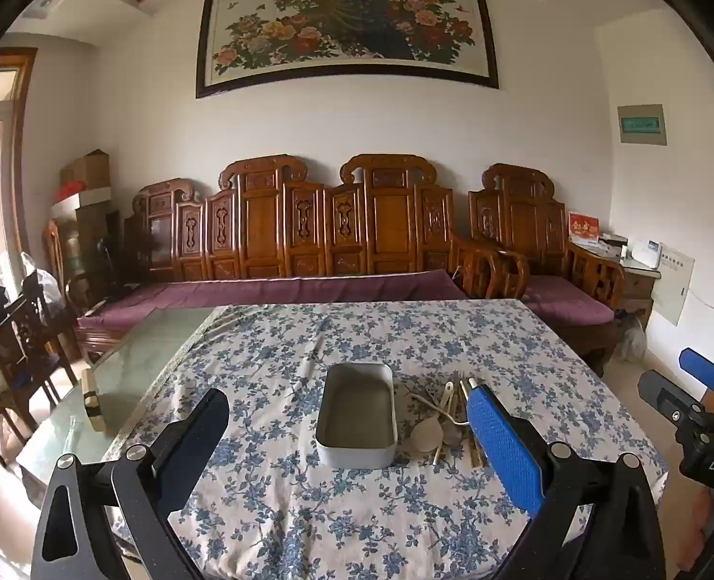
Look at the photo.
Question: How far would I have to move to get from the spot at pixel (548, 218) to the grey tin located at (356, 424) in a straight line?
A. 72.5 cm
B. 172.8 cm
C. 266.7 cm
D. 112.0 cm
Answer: B.

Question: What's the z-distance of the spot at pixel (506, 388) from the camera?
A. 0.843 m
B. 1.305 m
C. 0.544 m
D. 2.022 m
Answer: C.

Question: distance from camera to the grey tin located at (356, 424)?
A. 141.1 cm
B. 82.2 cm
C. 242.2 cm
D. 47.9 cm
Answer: D.

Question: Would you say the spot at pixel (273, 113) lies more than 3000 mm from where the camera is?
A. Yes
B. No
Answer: B.

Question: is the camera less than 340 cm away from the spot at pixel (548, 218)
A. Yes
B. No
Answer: A.

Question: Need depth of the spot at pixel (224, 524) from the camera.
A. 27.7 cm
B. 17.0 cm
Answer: A.

